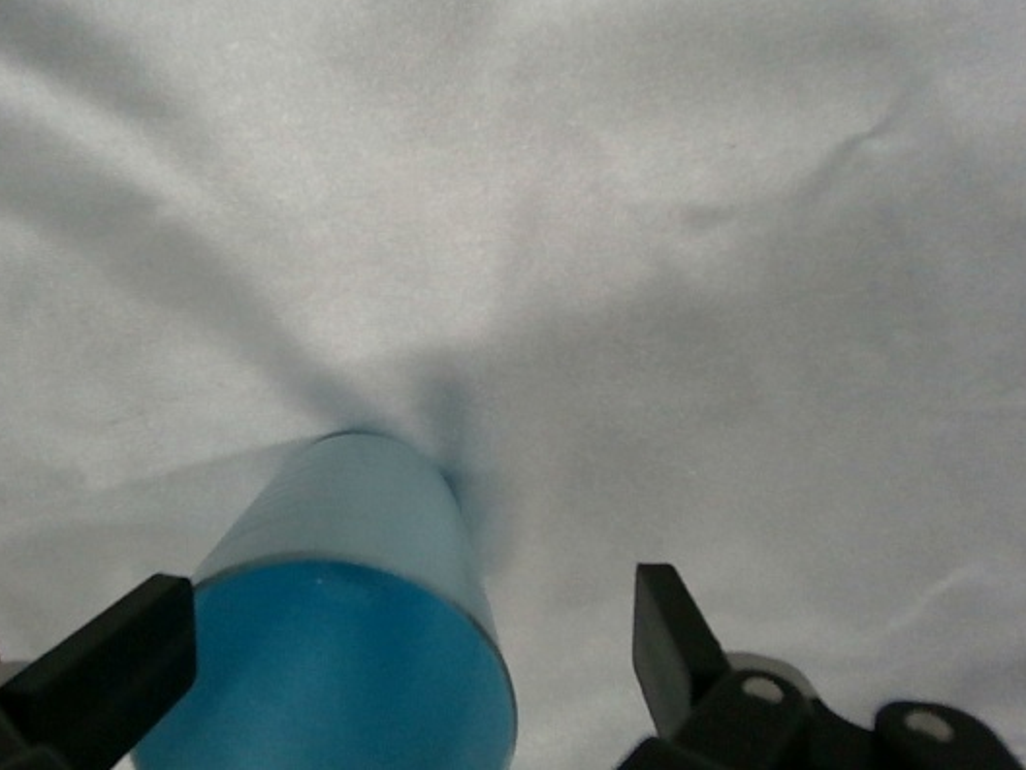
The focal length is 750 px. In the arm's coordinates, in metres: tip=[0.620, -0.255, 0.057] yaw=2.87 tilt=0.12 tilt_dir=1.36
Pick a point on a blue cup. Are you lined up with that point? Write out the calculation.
Blue cup: pixel (350, 652)
Spot straight below the gripper: (414, 596)
Gap right in the picture ~ -0.012 m
Gap up in the picture ~ 0.001 m
Picture right, in the arm's axes = (cos(yaw), sin(yaw)) = (cos(2.87), sin(2.87)) = (-0.963, 0.268)
Picture up, in the arm's axes = (-sin(yaw), cos(yaw)) = (-0.268, -0.963)
Move = gap right * picture right + gap up * picture up = -0.012 * (-0.963, 0.268) + 0.001 * (-0.268, -0.963) = (0.011, -0.004) m
Target = tip + move = (0.620, -0.255) + (0.011, -0.004) = (0.631, -0.259) m
Distance to move = sqrt(0.011**2 + (-0.004)**2) = 0.012 m
Lined up (within 0.02 m)? 0.012 < 0.02, so yes
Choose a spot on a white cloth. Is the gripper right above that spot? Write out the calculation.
White cloth: pixel (631, 177)
Spot straight below the gripper: (414, 596)
Gap right in the picture ~ 0.058 m
Gap up in the picture ~ 0.088 m
Picture right, in the arm's axes = (cos(yaw), sin(yaw)) = (cos(2.87), sin(2.87)) = (-0.963, 0.268)
Picture up, in the arm's axes = (-sin(yaw), cos(yaw)) = (-0.268, -0.963)
Move = gap right * picture right + gap up * picture up = 0.058 * (-0.963, 0.268) + 0.088 * (-0.268, -0.963) = (-0.079, -0.069) m
Target = tip + move = (0.620, -0.255) + (-0.079, -0.069) = (0.541, -0.324) m
Distance to move = sqrt((-0.079)**2 + (-0.069)**2) = 0.105 m
Lined up (within 0.02 m)? 0.105 >= 0.02, so no
